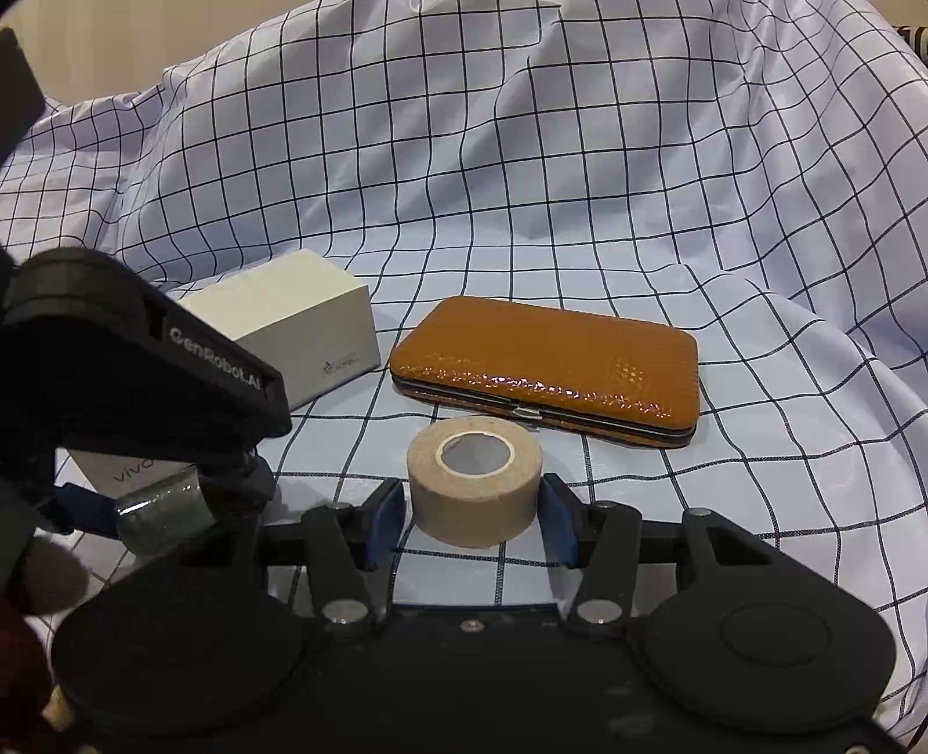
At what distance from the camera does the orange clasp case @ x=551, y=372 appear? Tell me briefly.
The z-distance from the camera to the orange clasp case @ x=551, y=372 is 19.8 cm.

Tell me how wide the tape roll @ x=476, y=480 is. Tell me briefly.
To grasp the tape roll @ x=476, y=480, the gripper must open about 3.9 cm.

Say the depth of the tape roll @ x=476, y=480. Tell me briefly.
From the lens, the tape roll @ x=476, y=480 is about 12.5 cm away.

